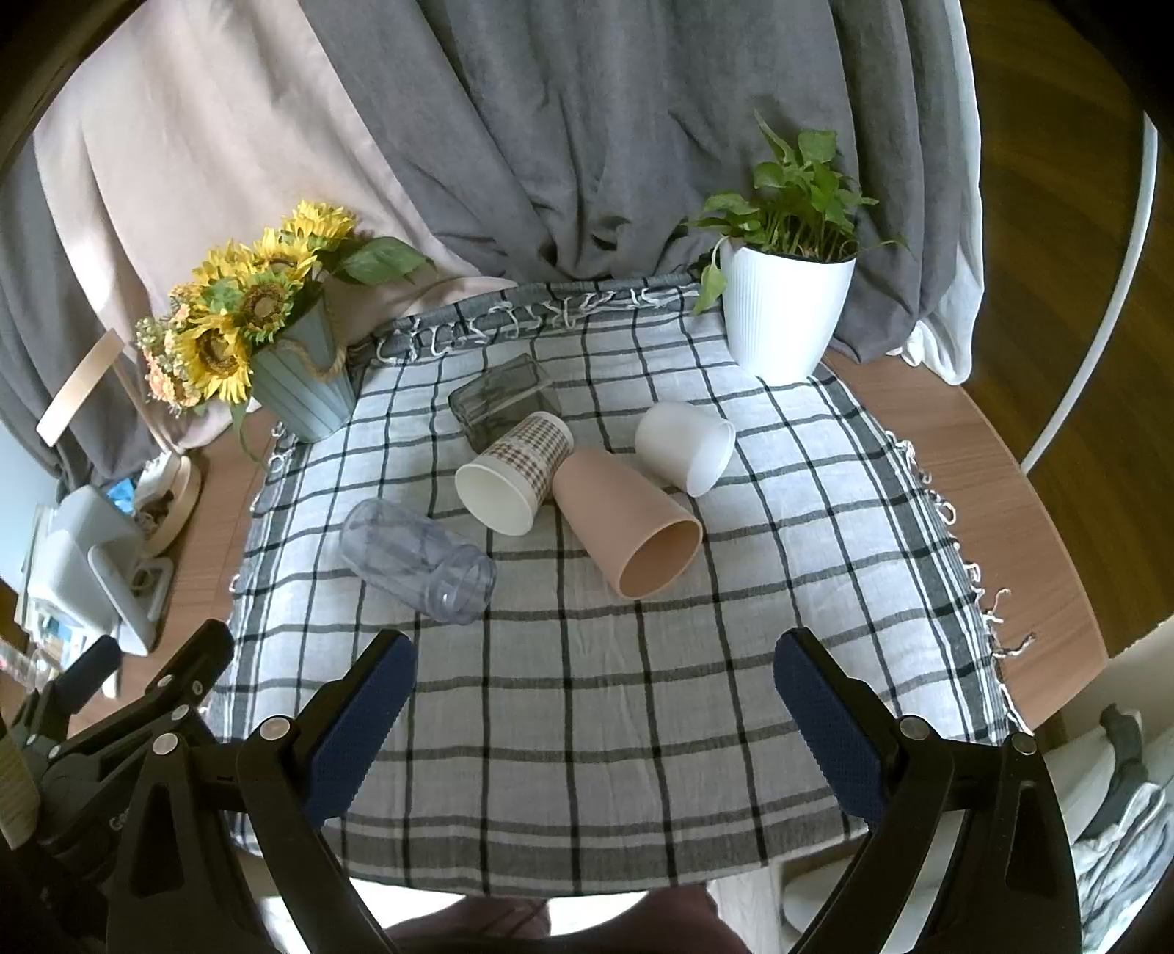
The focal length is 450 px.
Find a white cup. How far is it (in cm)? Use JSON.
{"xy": [682, 442], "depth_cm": 34.1}
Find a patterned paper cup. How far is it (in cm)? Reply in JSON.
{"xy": [503, 488], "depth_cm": 33.4}
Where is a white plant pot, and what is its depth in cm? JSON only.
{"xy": [780, 306], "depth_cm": 37.2}
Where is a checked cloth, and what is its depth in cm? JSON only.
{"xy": [580, 740], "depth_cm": 27.5}
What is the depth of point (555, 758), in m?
0.27
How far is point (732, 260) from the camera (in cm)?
36.9
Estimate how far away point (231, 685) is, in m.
0.31
